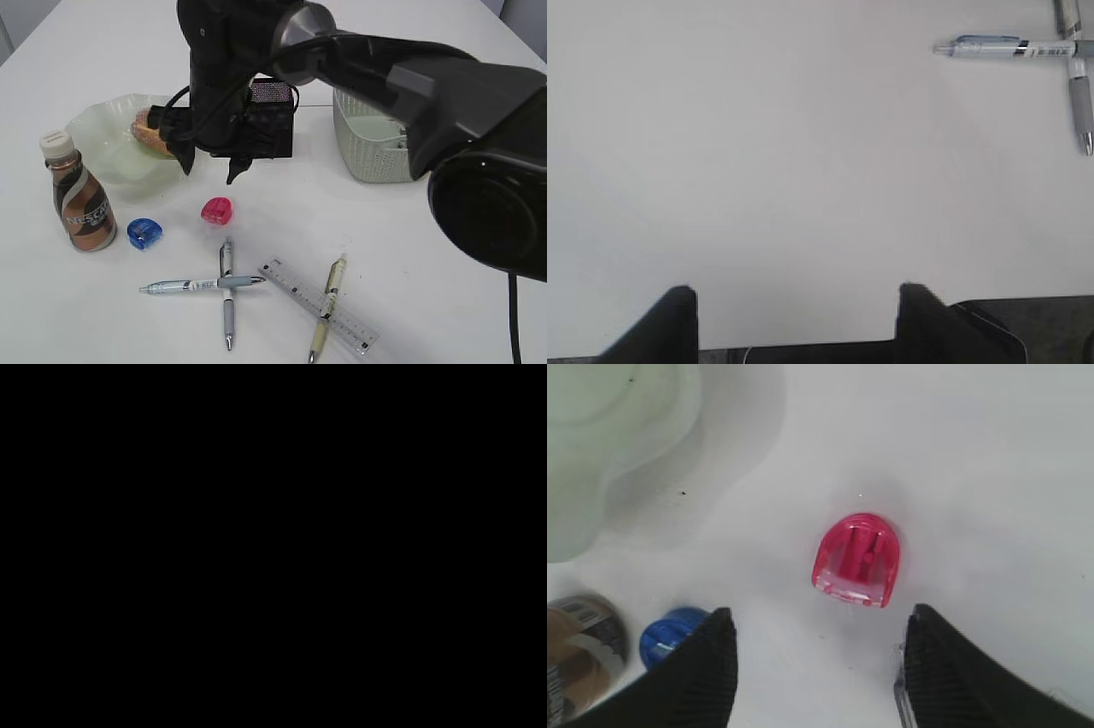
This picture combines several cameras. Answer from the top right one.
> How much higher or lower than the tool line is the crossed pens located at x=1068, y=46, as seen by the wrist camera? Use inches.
1.0 inches up.
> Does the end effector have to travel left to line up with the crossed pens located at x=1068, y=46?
No.
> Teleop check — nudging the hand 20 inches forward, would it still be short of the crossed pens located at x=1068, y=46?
No.
